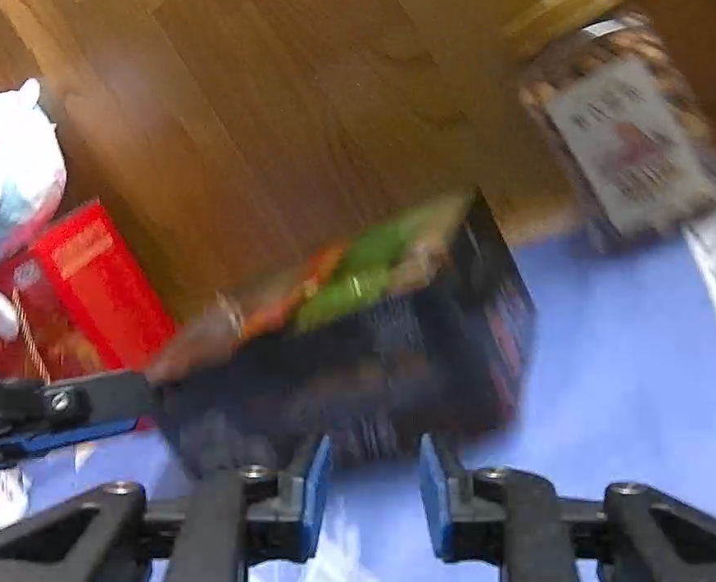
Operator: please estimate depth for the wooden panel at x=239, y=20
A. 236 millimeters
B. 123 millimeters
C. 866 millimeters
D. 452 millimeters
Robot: D.
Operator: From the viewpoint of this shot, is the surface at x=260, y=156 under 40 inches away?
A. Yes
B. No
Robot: A.
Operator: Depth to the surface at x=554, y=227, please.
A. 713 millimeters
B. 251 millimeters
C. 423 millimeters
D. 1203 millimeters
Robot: C.
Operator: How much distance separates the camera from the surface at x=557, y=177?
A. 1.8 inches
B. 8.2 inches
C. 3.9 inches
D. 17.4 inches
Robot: D.
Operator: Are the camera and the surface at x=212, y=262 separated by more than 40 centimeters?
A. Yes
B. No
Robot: A.
